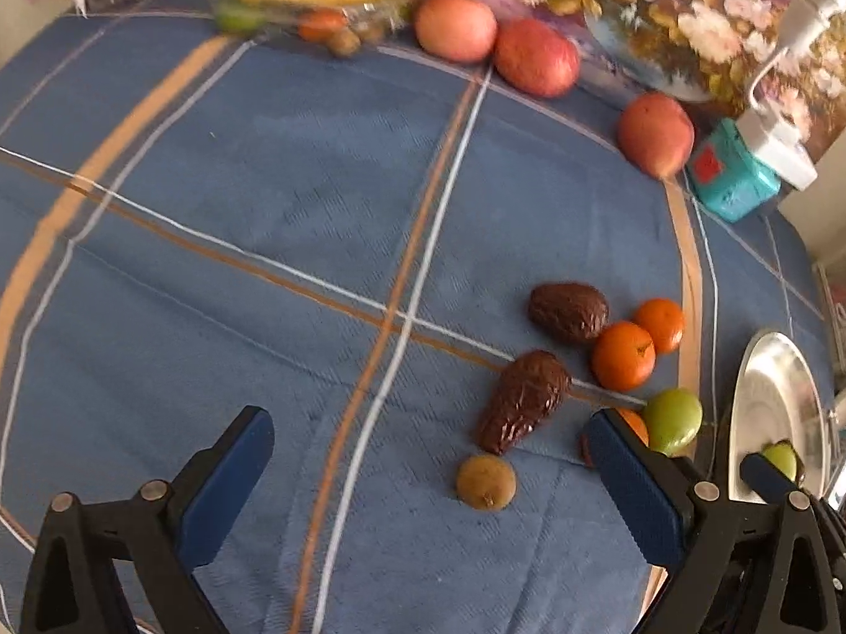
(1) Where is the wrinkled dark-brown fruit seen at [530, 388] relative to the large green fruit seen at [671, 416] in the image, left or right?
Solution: left
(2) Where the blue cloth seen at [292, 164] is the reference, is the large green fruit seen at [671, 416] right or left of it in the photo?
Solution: right
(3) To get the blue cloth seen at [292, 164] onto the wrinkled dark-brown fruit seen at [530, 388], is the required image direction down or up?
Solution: down
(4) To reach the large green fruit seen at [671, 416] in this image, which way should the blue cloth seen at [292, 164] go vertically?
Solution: down
